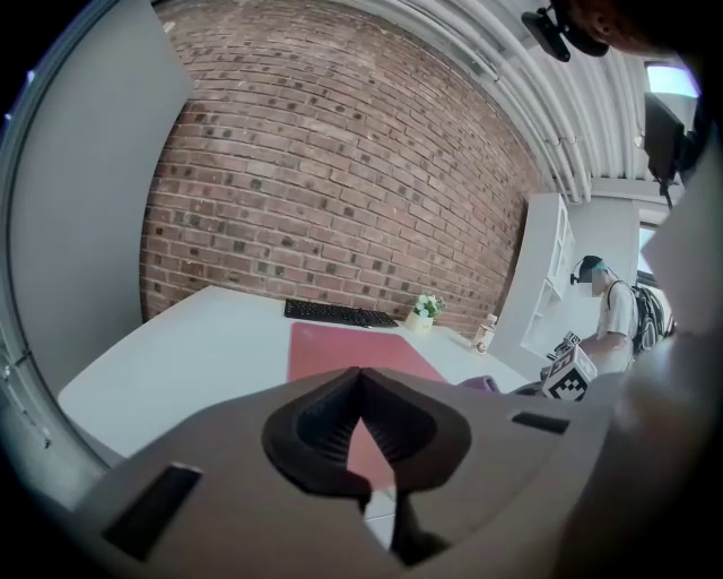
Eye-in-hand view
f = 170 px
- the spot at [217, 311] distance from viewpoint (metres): 0.401
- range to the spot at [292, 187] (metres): 0.549
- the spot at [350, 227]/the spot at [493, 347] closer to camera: spot at [350, 227]
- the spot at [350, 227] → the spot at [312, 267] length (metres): 0.219
